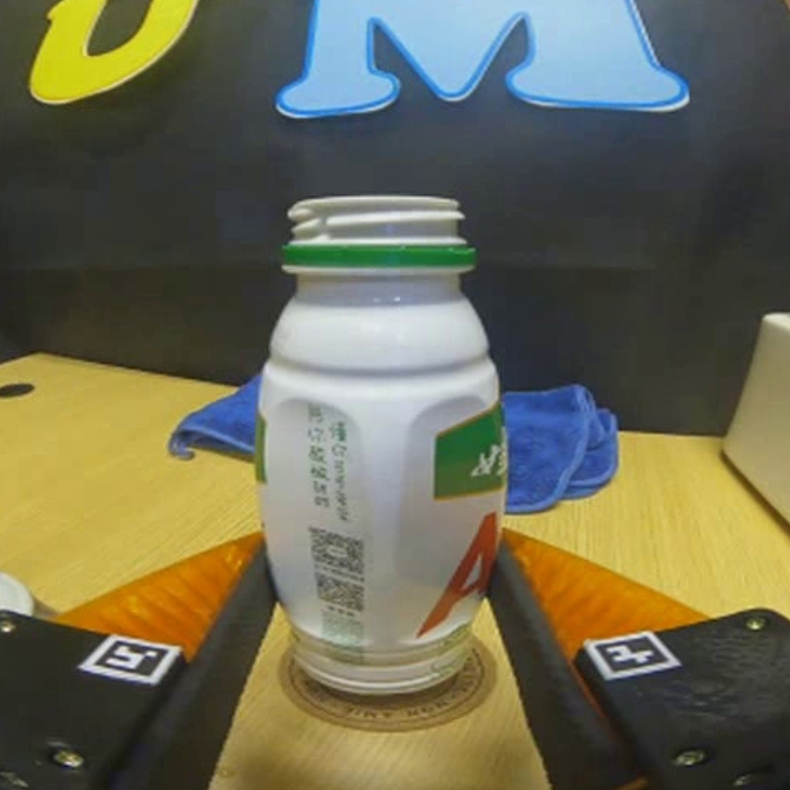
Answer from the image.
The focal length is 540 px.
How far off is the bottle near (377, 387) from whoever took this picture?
9.7 cm
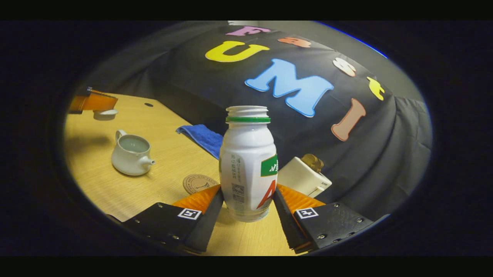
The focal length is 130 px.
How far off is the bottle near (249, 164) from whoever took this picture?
9.8 cm
